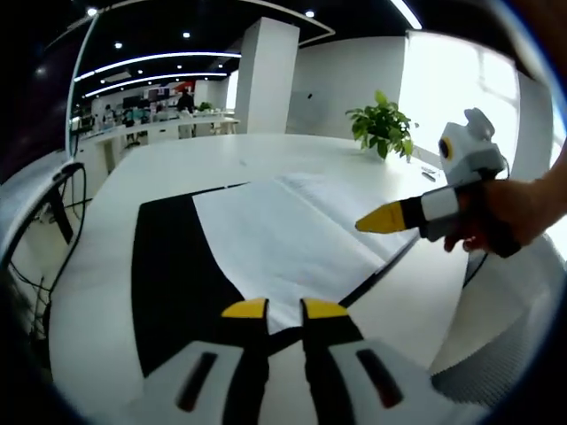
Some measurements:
If you measured from the camera, how much farther would pixel (252,90) be than pixel (266,204)? Round it. Reply in plain English. Around 7 ft deeper.
which is deeper pixel (305,57) or pixel (355,309)
Reply in plain English. Farther: pixel (305,57)
For this image, determine the depth of pixel (316,87). Round it. Reply in plain English. Roughly 10 ft from the viewpoint.
